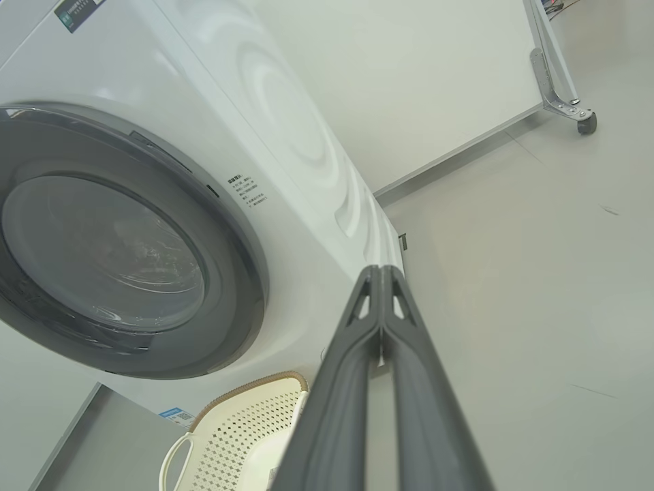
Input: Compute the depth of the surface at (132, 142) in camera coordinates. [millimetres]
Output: 401
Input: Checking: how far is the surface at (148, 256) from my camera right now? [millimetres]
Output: 583
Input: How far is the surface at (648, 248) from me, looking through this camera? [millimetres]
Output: 508
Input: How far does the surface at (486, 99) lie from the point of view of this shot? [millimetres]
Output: 958
